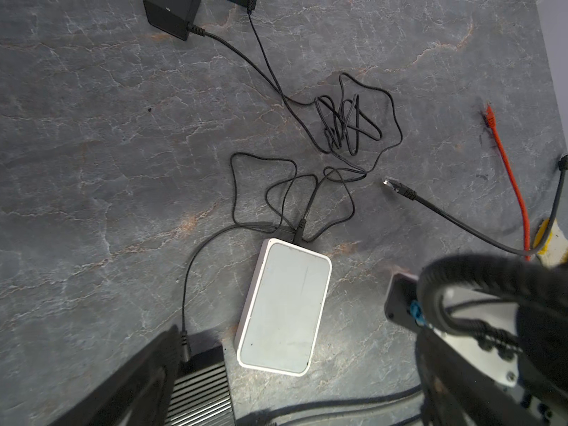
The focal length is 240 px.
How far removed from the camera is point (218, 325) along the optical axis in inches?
8.69

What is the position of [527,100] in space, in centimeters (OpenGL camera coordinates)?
(43.9, 19.0, -41.5)

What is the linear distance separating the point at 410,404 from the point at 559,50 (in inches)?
26.71

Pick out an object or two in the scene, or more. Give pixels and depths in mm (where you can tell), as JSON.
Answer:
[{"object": "black-plugged cable", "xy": [398, 188]}, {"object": "switch", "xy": [285, 309], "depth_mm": 218}]

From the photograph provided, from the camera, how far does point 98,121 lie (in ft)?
0.676

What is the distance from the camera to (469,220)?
0.335 meters

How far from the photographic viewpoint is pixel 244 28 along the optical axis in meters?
0.255

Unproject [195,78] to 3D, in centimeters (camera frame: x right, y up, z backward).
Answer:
(-8.5, 12.2, -23.4)

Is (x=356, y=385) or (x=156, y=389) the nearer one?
(x=156, y=389)

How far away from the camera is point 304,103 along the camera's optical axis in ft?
0.883

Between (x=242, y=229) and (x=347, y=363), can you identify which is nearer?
(x=242, y=229)

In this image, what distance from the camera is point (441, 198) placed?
32.2 centimetres

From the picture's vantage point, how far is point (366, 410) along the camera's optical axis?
0.249 m

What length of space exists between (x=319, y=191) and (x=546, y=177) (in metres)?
0.453

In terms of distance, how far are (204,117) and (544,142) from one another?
583 mm

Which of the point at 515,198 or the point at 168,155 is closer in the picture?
the point at 168,155

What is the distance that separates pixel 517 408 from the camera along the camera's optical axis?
59 mm

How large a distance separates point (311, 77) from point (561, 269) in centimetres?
26.9
